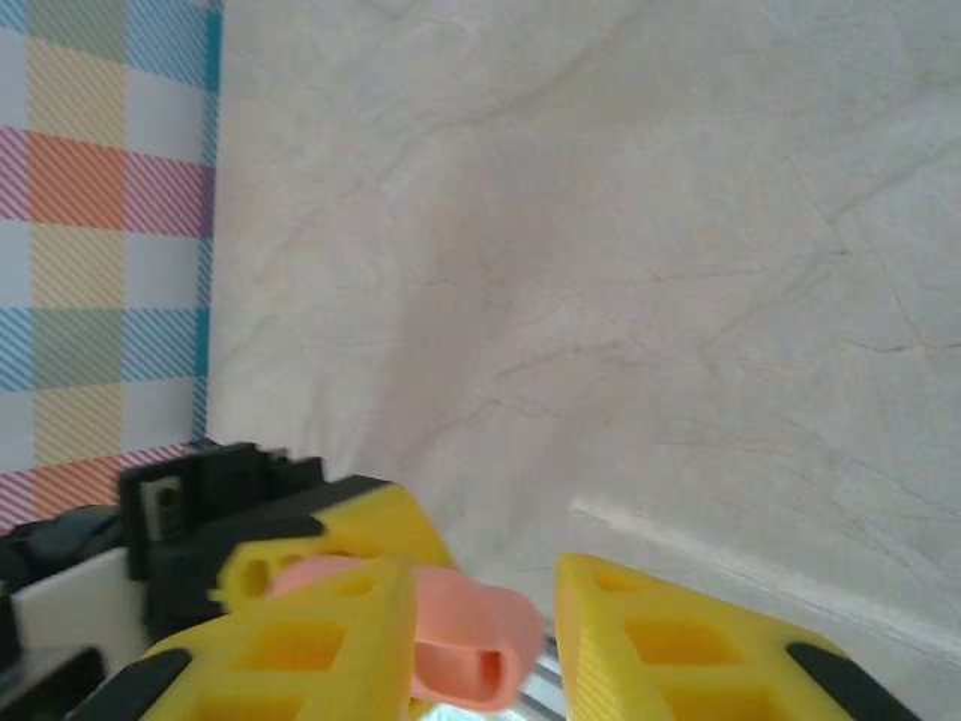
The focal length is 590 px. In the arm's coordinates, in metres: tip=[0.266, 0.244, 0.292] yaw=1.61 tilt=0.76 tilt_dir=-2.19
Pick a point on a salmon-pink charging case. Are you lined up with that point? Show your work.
Salmon-pink charging case: at (478, 646)
Going straight down, the gripper lands at: (795, 415)
Gap right in the image ≈ -0.018 m
Gap up in the image ≈ -0.024 m
Image right, in the arm's axes = (cos(yaw), sin(yaw)) = (cos(1.61), sin(1.61)) = (-0.039, 0.999)
Image up, in the arm's axes = (-sin(yaw), cos(yaw)) = (-0.999, -0.039)
Move = gap right · image right + gap up · image up = -0.018 · (-0.039, 0.999) + (-0.024) · (-0.999, -0.039) = (0.025, -0.017) m
Goal = tip + move = (0.266, 0.244) + (0.025, -0.017) = (0.291, 0.227) m
Distance to move = √(0.025² + (-0.017)²) = 0.030 m
Lined up (within 0.02 m)? 0.030 ≥ 0.02, so no
